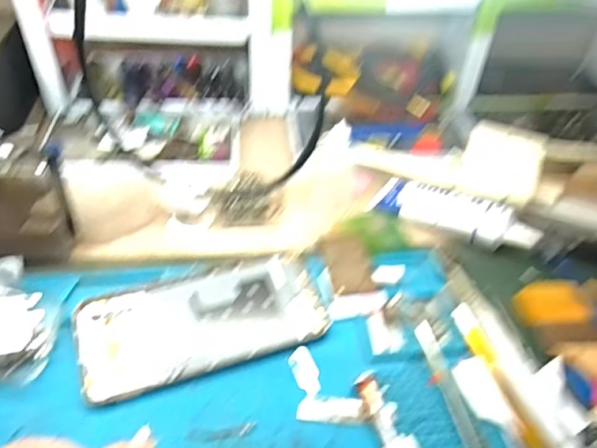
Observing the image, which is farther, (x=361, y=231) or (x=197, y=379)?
(x=361, y=231)

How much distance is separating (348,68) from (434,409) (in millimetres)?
369

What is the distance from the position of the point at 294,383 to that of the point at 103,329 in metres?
0.13

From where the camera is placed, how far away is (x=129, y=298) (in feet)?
1.19

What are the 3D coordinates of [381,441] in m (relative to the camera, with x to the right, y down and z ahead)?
(0.049, 0.128, 0.307)

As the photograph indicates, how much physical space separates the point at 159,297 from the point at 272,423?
0.389 feet

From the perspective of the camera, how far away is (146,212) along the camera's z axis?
43.4 cm

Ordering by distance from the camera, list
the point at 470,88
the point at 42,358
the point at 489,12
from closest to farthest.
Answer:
the point at 42,358 < the point at 489,12 < the point at 470,88

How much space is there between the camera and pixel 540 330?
0.36 meters

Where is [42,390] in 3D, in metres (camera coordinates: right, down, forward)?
(-0.156, 0.101, 0.317)

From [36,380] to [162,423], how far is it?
8.4cm

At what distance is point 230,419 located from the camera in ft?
1.03

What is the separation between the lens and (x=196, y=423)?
0.31 metres

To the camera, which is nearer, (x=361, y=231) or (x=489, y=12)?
(x=361, y=231)

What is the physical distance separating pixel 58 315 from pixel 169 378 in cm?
8.8

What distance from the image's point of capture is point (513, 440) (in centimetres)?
31.3

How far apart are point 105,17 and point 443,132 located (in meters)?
0.35

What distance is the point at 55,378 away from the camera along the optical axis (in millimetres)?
323

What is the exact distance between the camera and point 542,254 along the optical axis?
417 mm

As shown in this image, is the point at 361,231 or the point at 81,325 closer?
the point at 81,325

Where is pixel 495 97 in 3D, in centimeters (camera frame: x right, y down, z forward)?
(21.9, -14.0, 58.0)

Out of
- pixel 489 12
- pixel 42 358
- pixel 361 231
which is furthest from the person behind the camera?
pixel 489 12

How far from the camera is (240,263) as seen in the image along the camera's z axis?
1.272ft
